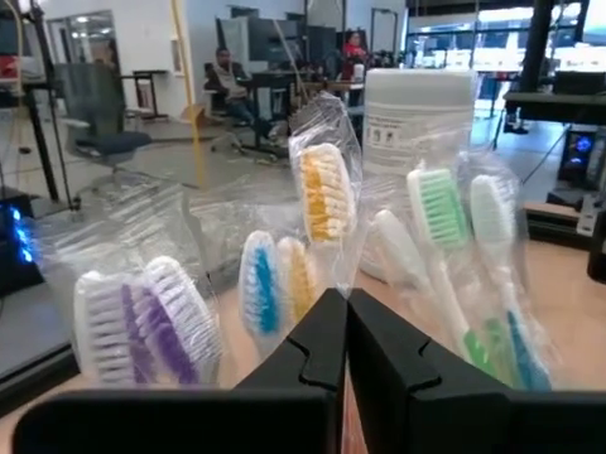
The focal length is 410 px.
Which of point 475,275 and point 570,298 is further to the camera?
point 570,298

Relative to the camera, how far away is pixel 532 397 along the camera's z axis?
35mm

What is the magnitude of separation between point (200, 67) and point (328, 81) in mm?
1882

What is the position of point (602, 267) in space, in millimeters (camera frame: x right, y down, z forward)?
(186, 26, 251)

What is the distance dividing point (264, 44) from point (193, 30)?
139.2 centimetres

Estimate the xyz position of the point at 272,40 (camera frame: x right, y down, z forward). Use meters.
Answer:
(-0.345, -2.065, 4.541)

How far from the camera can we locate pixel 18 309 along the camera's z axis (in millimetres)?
1895

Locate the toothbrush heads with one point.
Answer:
(323, 189)

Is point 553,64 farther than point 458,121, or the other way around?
point 553,64

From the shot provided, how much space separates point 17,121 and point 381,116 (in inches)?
117.19

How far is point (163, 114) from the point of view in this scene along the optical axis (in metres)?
5.73

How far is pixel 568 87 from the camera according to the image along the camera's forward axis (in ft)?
3.19

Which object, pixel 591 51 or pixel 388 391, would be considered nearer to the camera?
pixel 388 391

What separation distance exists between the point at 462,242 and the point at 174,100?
607.9 centimetres

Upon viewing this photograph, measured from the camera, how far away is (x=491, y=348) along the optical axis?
158mm

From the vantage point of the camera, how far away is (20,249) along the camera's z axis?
202.2cm

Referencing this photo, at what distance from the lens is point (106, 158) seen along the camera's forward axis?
3.33 m

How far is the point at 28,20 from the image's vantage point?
7.888ft
